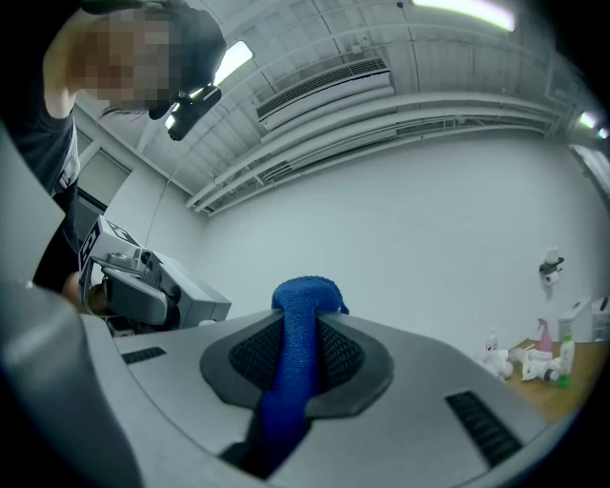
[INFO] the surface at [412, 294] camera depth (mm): 718
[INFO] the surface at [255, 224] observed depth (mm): 1682
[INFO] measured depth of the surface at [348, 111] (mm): 967
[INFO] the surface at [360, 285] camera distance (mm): 892
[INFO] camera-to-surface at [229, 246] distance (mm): 1764
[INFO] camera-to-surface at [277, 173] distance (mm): 1728
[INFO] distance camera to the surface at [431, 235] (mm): 793
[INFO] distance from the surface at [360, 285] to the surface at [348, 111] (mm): 1421
